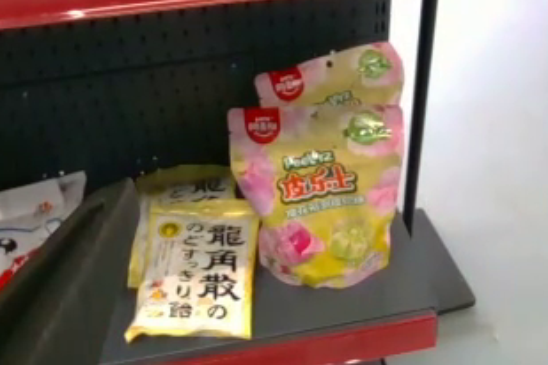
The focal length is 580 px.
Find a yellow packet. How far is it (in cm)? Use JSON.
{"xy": [195, 291], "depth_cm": 63.1}
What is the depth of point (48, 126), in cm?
71.6
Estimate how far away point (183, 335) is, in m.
0.609
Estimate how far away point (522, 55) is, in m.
1.809
